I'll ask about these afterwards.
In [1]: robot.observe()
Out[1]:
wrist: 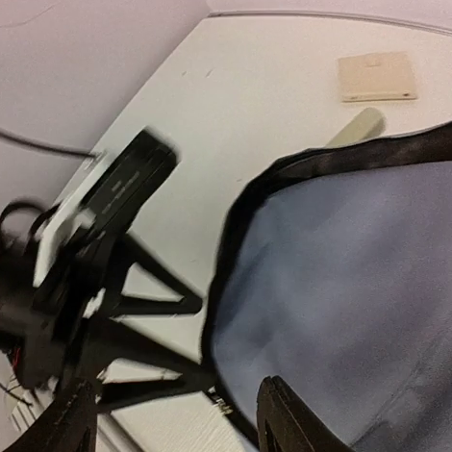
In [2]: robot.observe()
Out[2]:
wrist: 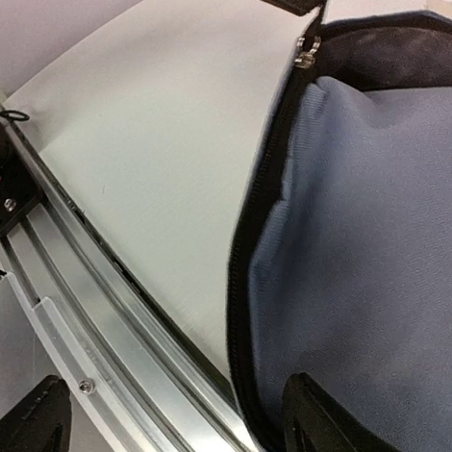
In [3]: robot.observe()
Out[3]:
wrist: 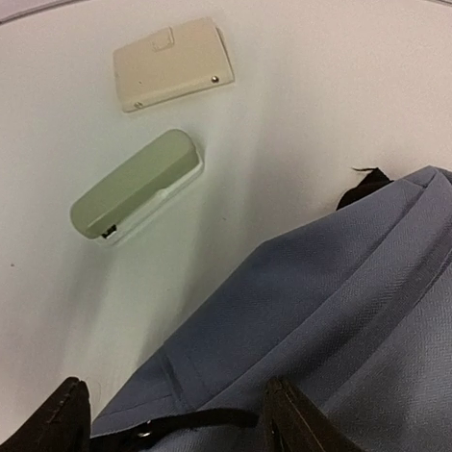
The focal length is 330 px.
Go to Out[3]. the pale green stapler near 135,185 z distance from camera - 22.6 cm
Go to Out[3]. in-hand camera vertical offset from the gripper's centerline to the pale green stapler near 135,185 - 1.2 cm up
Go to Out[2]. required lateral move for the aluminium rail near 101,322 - Left
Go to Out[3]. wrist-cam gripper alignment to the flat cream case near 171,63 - 0.9 cm left; 9.6 cm up
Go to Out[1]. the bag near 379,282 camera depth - 19.2 cm
